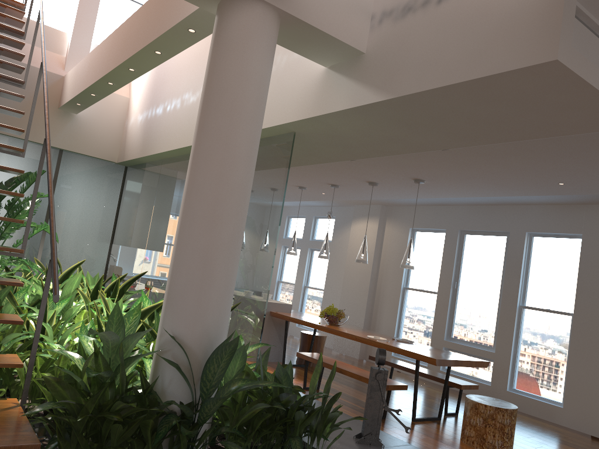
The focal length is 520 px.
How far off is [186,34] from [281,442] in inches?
100

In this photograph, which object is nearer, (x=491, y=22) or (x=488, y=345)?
(x=491, y=22)

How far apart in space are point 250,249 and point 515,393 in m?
4.79

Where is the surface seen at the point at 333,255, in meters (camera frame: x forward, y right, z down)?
(10.12, 0.66, 0.60)

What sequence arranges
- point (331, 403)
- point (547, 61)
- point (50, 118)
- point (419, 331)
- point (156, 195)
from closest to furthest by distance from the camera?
point (547, 61) < point (331, 403) < point (156, 195) < point (50, 118) < point (419, 331)

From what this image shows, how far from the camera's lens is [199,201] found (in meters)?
2.42

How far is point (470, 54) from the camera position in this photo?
2.32 meters

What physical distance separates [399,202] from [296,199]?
5.69ft

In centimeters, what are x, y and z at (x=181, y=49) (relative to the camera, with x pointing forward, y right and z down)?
(362, -83, -122)

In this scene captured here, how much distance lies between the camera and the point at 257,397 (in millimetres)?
2759

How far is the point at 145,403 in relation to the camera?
7.39 feet

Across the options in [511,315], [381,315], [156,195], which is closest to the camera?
[156,195]

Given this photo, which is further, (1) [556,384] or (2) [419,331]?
(2) [419,331]

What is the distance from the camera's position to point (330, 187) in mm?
7176

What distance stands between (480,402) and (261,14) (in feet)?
12.8

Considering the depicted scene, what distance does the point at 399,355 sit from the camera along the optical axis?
845 cm

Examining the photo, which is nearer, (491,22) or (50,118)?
(491,22)

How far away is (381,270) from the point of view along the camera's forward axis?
9.02 m

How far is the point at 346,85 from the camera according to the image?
3.00 metres

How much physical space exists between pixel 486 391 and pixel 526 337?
0.94 metres

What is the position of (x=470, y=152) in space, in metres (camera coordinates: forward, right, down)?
(4.36, 1.44, -0.60)

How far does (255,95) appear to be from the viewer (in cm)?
251

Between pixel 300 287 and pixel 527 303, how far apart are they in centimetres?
488
